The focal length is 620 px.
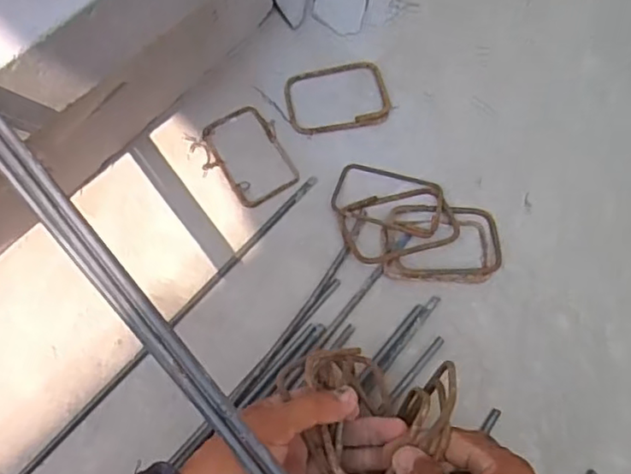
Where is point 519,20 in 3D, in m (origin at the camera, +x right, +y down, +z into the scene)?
(0.219, -0.232, 0.667)

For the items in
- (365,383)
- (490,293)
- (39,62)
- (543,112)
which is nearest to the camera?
(39,62)

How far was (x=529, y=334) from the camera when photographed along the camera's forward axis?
56.1cm

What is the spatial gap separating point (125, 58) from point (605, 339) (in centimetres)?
47.2

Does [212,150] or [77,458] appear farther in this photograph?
[212,150]

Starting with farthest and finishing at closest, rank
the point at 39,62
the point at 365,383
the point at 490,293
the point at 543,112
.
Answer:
the point at 543,112
the point at 490,293
the point at 365,383
the point at 39,62

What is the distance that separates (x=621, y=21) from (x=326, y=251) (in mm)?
405

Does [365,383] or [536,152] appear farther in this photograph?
[536,152]

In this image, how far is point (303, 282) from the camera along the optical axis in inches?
22.51

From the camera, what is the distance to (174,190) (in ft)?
1.978

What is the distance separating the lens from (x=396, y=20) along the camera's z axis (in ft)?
2.159

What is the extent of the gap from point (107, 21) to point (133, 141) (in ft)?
0.680

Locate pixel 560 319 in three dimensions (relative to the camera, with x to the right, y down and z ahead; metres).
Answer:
(0.224, 0.075, 0.567)

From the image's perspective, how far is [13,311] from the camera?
1.855 ft

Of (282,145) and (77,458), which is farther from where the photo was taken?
(282,145)

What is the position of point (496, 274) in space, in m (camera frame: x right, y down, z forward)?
(0.168, 0.034, 0.575)

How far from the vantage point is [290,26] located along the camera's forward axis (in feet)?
2.121

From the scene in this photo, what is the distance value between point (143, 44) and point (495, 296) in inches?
14.60

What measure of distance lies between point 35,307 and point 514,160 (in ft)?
1.566

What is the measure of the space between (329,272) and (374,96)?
18.7 cm

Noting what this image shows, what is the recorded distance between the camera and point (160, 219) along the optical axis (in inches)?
23.35

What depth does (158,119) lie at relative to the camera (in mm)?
626

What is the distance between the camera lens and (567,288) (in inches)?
22.65
